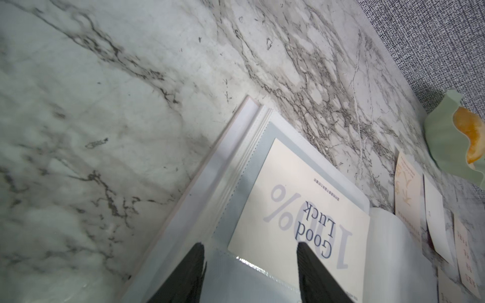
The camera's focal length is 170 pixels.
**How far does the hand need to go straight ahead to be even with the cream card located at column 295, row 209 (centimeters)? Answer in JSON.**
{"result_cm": 4.6}

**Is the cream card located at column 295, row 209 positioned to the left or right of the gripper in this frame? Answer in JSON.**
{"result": "right"}

